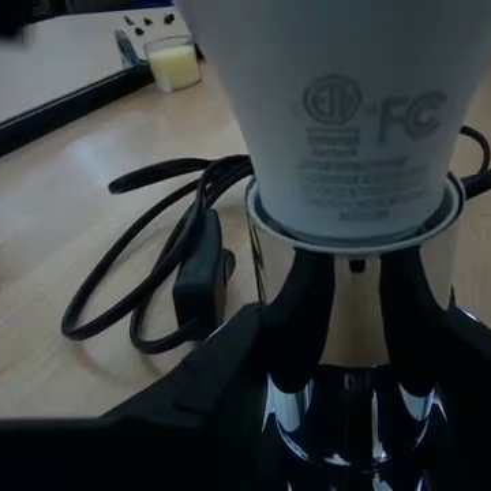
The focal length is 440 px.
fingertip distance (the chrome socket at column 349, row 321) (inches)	1.1
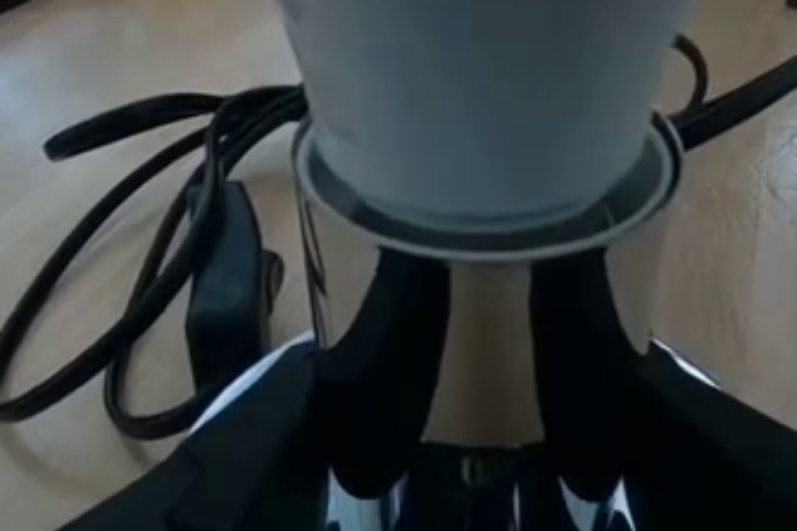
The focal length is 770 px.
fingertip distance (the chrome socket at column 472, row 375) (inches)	1.1
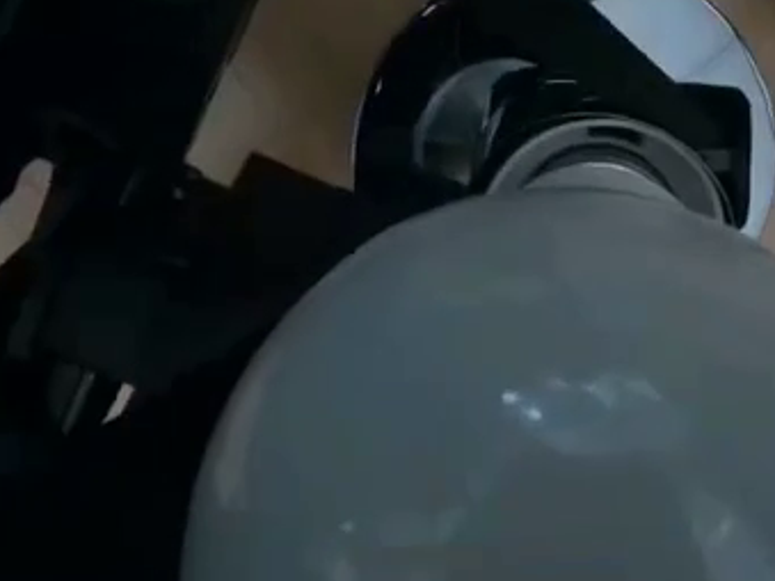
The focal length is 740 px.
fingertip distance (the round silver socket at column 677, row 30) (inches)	3.6
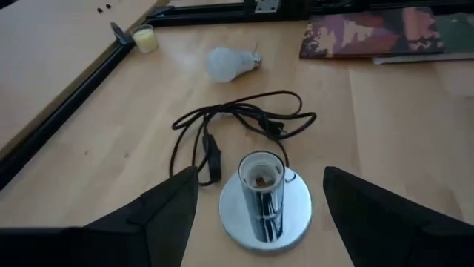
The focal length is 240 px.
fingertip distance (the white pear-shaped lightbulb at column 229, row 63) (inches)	12.2
